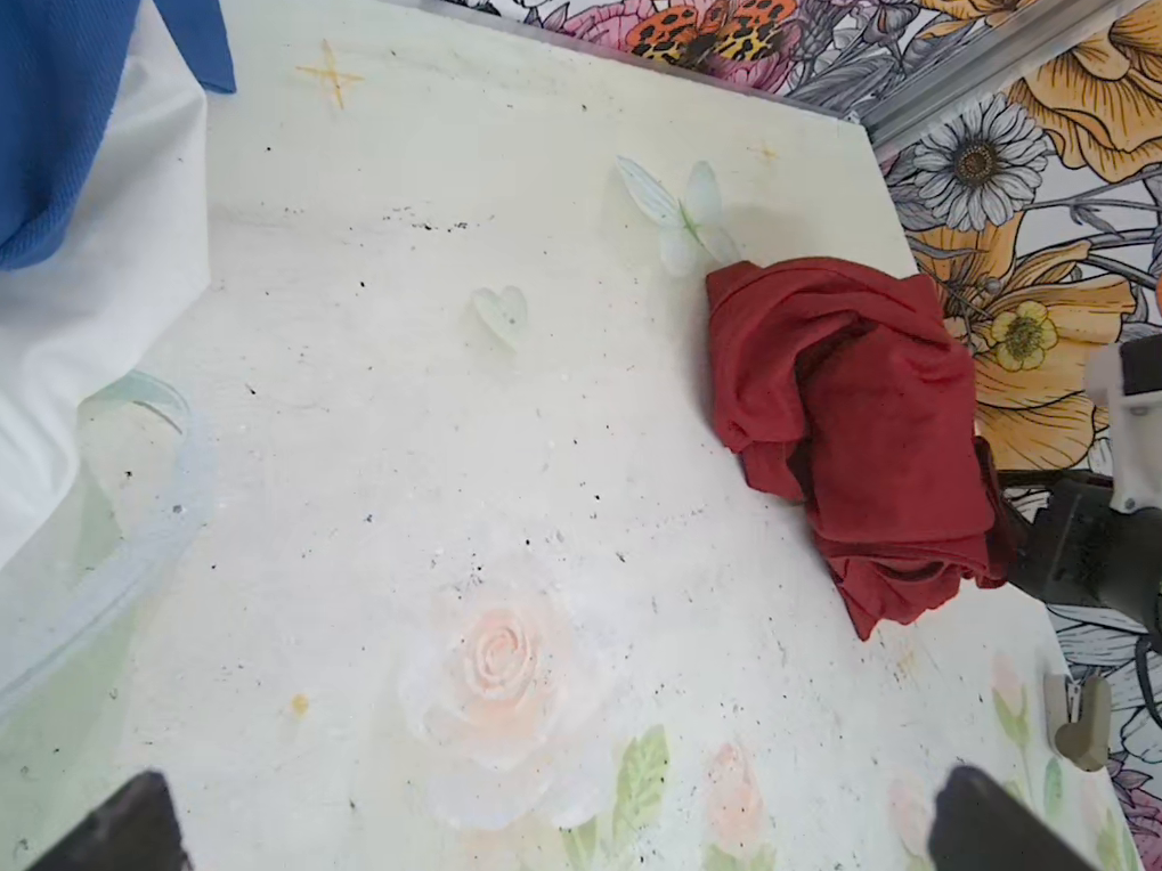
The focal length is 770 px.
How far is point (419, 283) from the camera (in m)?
0.37
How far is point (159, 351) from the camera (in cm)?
28.6
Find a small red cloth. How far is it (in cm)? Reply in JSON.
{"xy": [843, 381], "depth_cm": 46.4}
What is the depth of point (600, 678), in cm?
36.3
